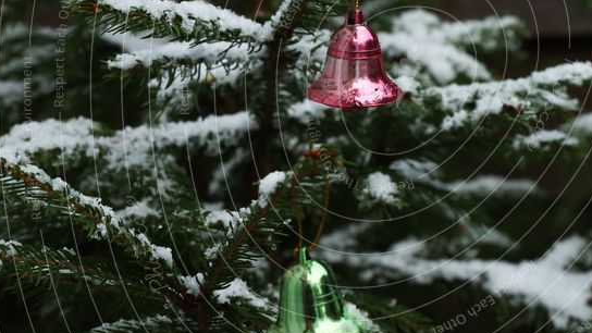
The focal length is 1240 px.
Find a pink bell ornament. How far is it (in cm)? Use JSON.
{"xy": [354, 69], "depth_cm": 58.7}
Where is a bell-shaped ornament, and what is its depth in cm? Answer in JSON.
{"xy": [311, 312], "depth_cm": 59.5}
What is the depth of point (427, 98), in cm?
67.4
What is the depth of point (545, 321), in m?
0.761
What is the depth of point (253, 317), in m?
0.598
